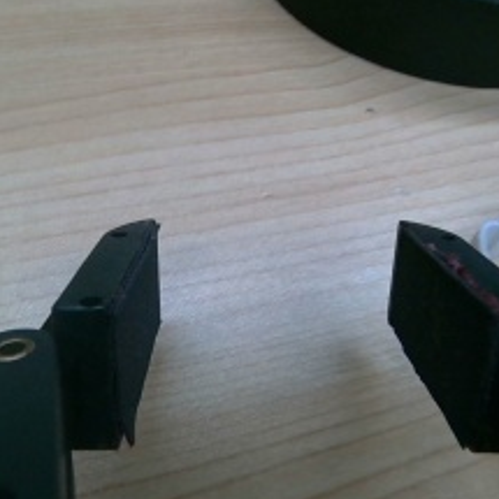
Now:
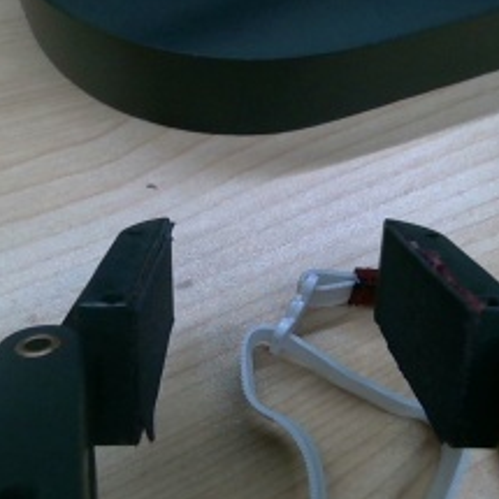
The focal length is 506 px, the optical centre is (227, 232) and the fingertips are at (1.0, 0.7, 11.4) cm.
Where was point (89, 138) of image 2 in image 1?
[313, 64]
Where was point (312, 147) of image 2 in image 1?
out of view
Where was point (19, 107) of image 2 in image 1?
[250, 31]
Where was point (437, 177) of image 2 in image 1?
out of view
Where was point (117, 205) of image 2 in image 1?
[340, 120]
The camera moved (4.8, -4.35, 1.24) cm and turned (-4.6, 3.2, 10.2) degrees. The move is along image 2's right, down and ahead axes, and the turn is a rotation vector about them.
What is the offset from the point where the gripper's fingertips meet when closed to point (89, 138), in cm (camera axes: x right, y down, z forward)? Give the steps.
Match in image 1: (313, 64)
Lens distortion: small
Corrected for the turn = (313, 64) rotated by (4.6, -3.2, -10.2) degrees = (251, 8)
Shift in x = 251 - 89 = 162 px
Pixels from centre = 251 - 227 = 24 px
Depth = (focal length * move right - pixels from centre * move ahead) / shift = (506 * 4.8 - 24 * 1.24) / 162 = (2428.8 - 29.76) / 162 = 2399.04 / 162 = 14.8 cm
Right of the camera = (x - centre x) * depth / focal length = (89 - 227) * 14.8 / 506 = -4.0 cm
Down from the camera = (y - centre y) * depth / focal length = (138 - 232) * 14.8 / 506 = -2.7 cm
Offset = (right, down, depth) - fingertips = (-4.0, -2.7, 14.8) - (1.0, 0.7, 11.4) = (-5.0, -3.4, 3.4) cm
Would closing now pinch that exact spot? no
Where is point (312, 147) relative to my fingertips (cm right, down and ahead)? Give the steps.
Match in image 1: out of view, so can't triangulate
Depth by eye ~ 14.7 cm
Right of the camera = (x - centre x) * depth / focal length = (312 - 227) * 14.7 / 506 = 2.5 cm
Down from the camera = (y - centre y) * depth / focal length = (147 - 232) * 14.7 / 506 = -2.5 cm
Offset = (right, down, depth) - fingertips = (2.5, -2.5, 14.7) - (1.0, 0.7, 11.4) = (1.5, -3.2, 3.3) cm
Would closing now pinch that exact spot? no
